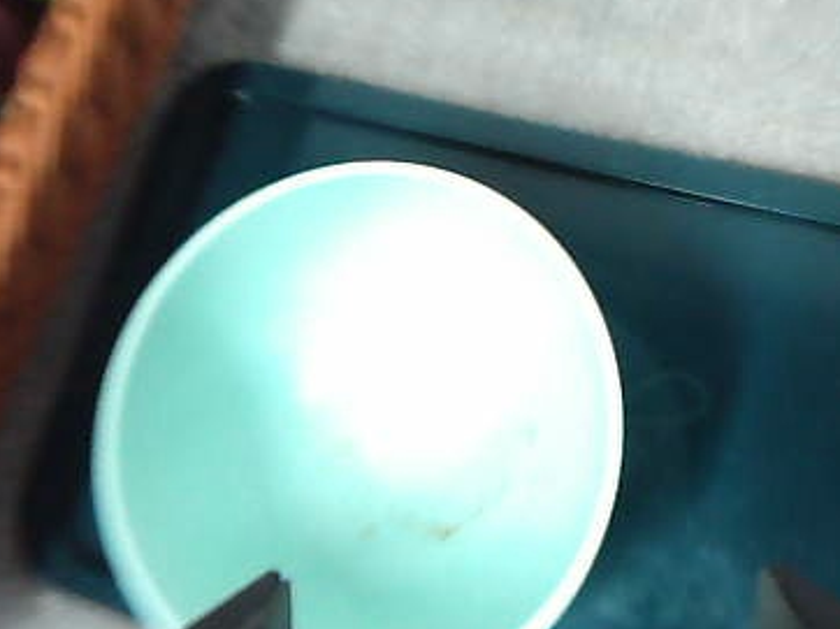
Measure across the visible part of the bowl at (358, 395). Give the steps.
Actual size ≈ 12.1 cm
Opposite edges: (147, 291), (579, 585)
Size in pixels = √((579 − 147)² + (585 − 291)²) = 523 px
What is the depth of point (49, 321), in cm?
32.0
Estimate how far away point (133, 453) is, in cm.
24.2
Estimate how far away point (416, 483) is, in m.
0.28
